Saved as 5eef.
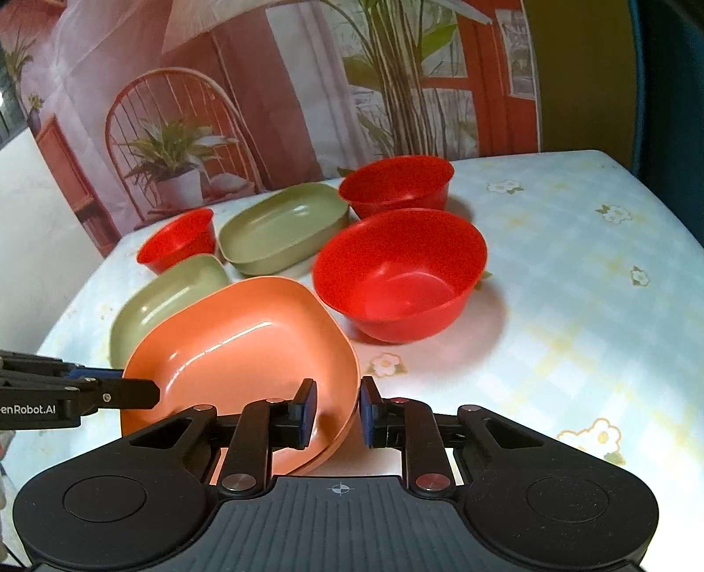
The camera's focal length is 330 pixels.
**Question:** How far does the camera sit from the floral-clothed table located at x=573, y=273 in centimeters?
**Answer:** 22.4 centimeters.

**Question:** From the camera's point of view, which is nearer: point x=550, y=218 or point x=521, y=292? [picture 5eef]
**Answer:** Point x=521, y=292.

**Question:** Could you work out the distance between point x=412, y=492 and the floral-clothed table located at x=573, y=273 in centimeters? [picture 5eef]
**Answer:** 24.4 centimeters.

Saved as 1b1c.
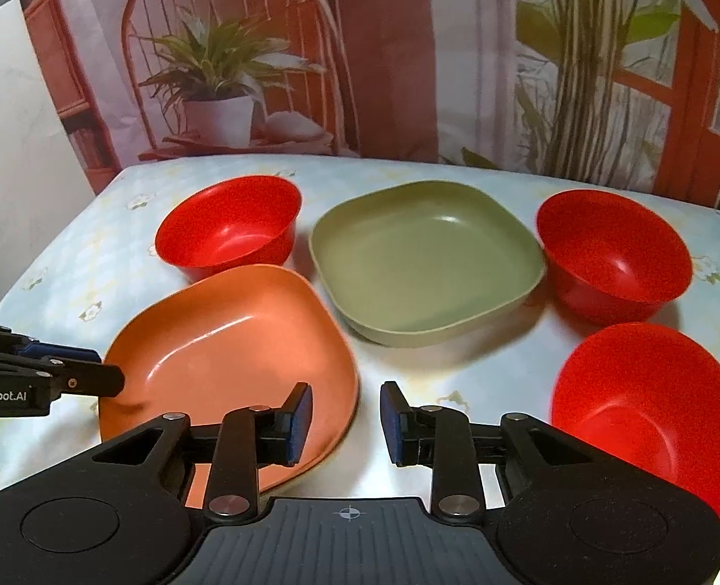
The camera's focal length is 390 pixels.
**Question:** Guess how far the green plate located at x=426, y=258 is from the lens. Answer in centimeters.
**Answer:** 28.7 centimeters.

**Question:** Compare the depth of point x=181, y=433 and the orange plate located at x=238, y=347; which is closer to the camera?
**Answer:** Point x=181, y=433.

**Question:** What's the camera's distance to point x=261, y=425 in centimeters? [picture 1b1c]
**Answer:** 9.3 centimeters.

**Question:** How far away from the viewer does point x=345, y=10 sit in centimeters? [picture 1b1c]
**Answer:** 37.2 centimeters.

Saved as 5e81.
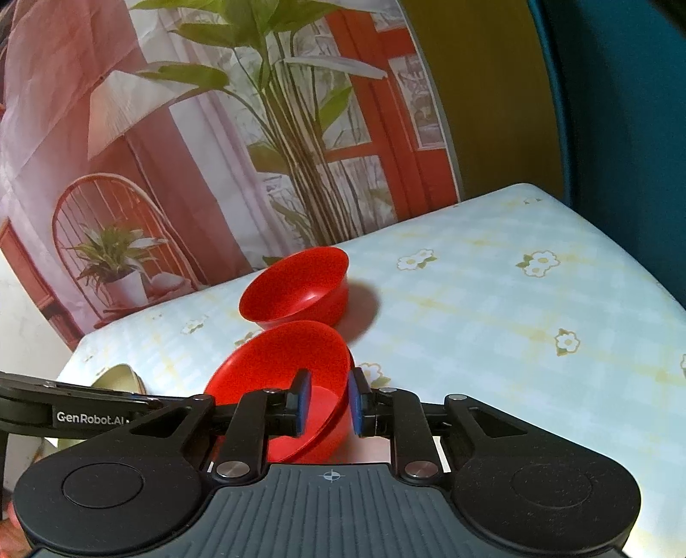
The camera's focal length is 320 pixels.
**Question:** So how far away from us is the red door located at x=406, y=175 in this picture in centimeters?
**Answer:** 45.7 centimeters.

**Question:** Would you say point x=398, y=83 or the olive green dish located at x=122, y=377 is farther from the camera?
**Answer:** Point x=398, y=83.

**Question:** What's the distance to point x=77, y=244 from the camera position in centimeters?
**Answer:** 58.2 centimeters.

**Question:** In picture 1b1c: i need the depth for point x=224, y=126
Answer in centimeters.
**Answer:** 55.4 centimeters.

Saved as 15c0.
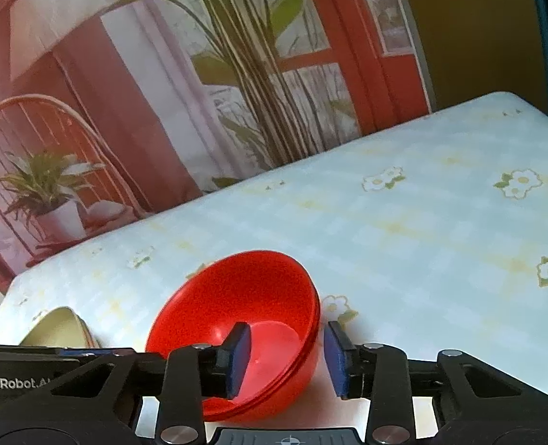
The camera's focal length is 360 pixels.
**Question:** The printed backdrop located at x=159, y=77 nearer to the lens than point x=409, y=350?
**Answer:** Nope.

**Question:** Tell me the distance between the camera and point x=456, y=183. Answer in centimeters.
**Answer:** 29.6 centimeters.

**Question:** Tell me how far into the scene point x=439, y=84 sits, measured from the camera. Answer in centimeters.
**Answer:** 44.4 centimeters.

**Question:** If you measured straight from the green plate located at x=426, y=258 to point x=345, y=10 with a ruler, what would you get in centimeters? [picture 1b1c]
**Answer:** 32.4 centimeters.

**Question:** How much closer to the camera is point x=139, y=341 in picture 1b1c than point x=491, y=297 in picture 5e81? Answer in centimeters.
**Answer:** 3.9 centimeters.

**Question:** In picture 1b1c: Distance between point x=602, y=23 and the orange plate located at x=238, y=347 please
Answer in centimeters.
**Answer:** 45.3 centimeters.

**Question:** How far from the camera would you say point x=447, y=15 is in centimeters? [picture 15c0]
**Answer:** 38.7 centimeters.

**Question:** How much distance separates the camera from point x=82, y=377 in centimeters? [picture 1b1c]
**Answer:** 17.1 centimeters.

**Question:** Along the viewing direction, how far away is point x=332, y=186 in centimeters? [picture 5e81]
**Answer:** 48.2 centimeters.

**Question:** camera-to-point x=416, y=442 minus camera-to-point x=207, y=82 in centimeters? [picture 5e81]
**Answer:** -31.8 centimeters.

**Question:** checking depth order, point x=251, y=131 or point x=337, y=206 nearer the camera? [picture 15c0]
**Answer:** Point x=337, y=206.

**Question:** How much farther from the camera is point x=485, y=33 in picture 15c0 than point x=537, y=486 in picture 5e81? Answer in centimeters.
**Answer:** 34.9 centimeters.

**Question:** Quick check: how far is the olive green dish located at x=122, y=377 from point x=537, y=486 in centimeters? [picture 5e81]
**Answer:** 40.0 centimeters.

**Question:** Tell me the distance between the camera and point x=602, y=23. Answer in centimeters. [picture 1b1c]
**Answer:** 27.5 centimeters.

